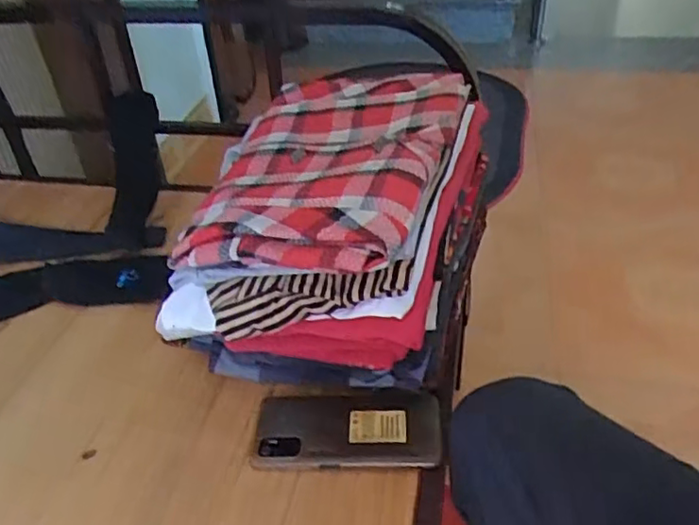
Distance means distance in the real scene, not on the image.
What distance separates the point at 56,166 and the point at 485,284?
974 millimetres

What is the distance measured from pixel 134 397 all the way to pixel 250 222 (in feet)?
0.760

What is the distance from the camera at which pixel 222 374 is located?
607 millimetres

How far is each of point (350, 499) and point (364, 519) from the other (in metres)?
0.020

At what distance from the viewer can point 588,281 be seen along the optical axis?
4.459ft

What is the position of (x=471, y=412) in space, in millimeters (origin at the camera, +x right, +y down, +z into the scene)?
(107, 130, 544)

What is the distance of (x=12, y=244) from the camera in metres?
0.828

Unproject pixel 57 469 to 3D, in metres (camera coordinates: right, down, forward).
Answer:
(-0.254, 0.180, 0.542)

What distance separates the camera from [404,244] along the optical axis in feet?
1.556

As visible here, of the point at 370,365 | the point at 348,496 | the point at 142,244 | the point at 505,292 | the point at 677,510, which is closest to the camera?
the point at 677,510

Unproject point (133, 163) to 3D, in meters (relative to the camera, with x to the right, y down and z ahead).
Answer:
(-0.310, -0.142, 0.898)

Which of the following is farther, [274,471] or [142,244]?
[142,244]

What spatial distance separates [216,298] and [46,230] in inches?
16.65

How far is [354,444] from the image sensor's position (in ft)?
1.754

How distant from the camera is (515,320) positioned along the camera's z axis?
1.262 m

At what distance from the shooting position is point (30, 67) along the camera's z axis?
1.020m

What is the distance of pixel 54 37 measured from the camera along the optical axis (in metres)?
0.835

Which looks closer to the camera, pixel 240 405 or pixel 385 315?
pixel 385 315

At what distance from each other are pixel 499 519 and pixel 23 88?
1027 millimetres

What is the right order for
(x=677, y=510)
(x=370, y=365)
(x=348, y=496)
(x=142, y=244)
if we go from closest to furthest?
(x=677, y=510), (x=348, y=496), (x=370, y=365), (x=142, y=244)

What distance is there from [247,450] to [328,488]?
0.077 metres

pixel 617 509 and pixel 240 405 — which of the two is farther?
pixel 240 405

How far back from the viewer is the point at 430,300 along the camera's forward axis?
0.514m
